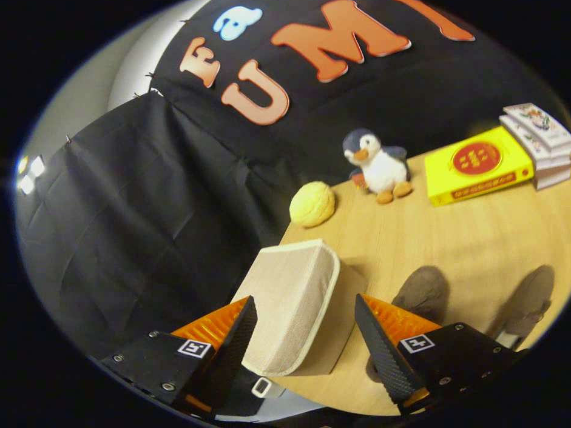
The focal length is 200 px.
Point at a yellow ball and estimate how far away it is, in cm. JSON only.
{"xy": [312, 203], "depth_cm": 62.1}
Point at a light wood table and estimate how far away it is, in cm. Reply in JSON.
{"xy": [456, 245], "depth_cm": 30.0}
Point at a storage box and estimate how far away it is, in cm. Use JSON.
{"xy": [289, 307], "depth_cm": 25.4}
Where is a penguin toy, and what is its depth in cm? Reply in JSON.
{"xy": [378, 164], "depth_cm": 48.7}
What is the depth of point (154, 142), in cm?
84.4
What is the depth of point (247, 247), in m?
1.043
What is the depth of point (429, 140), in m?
0.551
